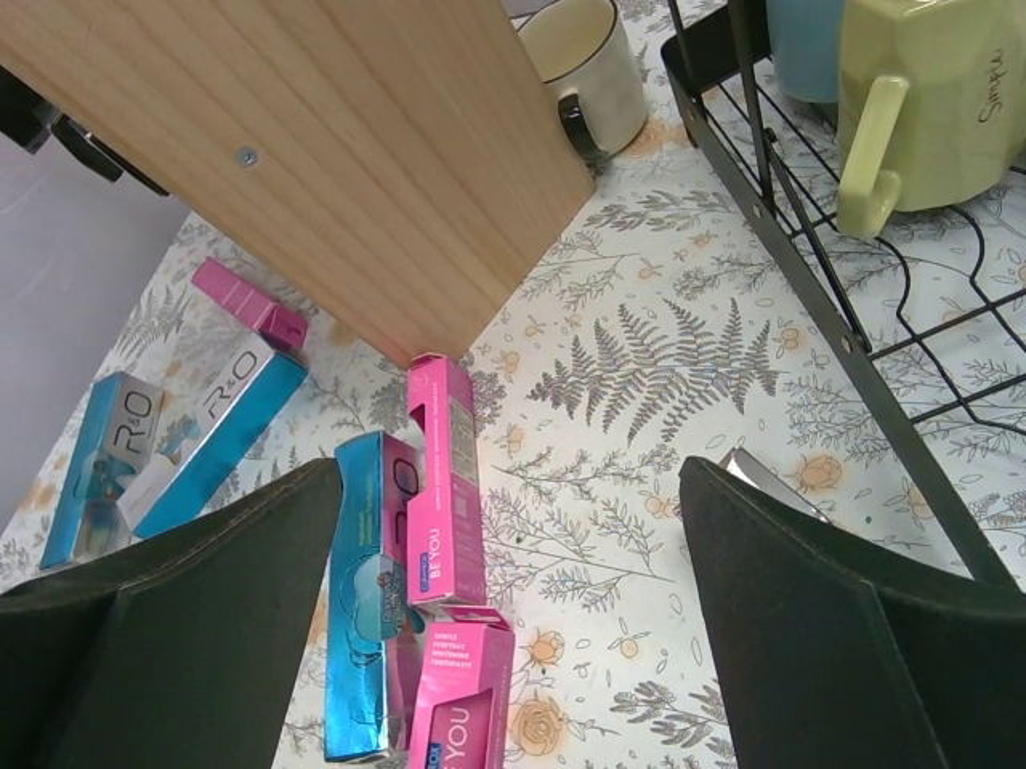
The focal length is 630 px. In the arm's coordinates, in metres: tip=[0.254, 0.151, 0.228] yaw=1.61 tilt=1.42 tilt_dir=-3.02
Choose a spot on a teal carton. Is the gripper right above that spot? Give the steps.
Teal carton: pixel (262, 377)
Spot straight below the gripper: (709, 620)
Error right in the picture ≈ -0.318 m
Error up in the picture ≈ 0.208 m
Picture right, in the arm's axes = (cos(yaw), sin(yaw)) = (cos(1.61), sin(1.61)) = (-0.039, 0.999)
Picture up, in the arm's axes = (-sin(yaw), cos(yaw)) = (-0.999, -0.039)
Move = error right × picture right + error up × picture up = -0.318 × (-0.039, 0.999) + 0.208 × (-0.999, -0.039) = (-0.195, -0.326) m
New position = tip + move = (0.254, 0.151) + (-0.195, -0.326) = (0.059, -0.175) m
Length of the move = √((-0.195)² + (-0.326)²) = 0.380 m
Lined up (within 0.02 m)? 0.380 ≥ 0.02, so no
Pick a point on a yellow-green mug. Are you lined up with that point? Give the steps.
Yellow-green mug: pixel (932, 127)
Spot straight below the gripper: (709, 620)
Error right in the picture ≈ 0.148 m
Error up in the picture ≈ 0.187 m
Picture right, in the arm's axes = (cos(yaw), sin(yaw)) = (cos(1.61), sin(1.61)) = (-0.039, 0.999)
Picture up, in the arm's axes = (-sin(yaw), cos(yaw)) = (-0.999, -0.039)
Move = error right × picture right + error up × picture up = 0.148 × (-0.039, 0.999) + 0.187 × (-0.999, -0.039) = (-0.193, 0.141) m
New position = tip + move = (0.254, 0.151) + (-0.193, 0.141) = (0.061, 0.292) m
Length of the move = √((-0.193)² + 0.141²) = 0.239 m
Lined up (within 0.02 m)? 0.239 ≥ 0.02, so no
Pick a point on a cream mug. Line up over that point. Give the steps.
Cream mug: pixel (574, 39)
Spot straight below the gripper: (709, 620)
Error right in the picture ≈ -0.014 m
Error up in the picture ≈ 0.372 m
Picture right, in the arm's axes = (cos(yaw), sin(yaw)) = (cos(1.61), sin(1.61)) = (-0.039, 0.999)
Picture up, in the arm's axes = (-sin(yaw), cos(yaw)) = (-0.999, -0.039)
Move = error right × picture right + error up × picture up = -0.014 × (-0.039, 0.999) + 0.372 × (-0.999, -0.039) = (-0.371, -0.028) m
New position = tip + move = (0.254, 0.151) + (-0.371, -0.028) = (-0.117, 0.123) m
Length of the move = √((-0.371)² + (-0.028)²) = 0.372 m
Lined up to begin with (within 0.02 m)? 0.372 ≥ 0.02, so no
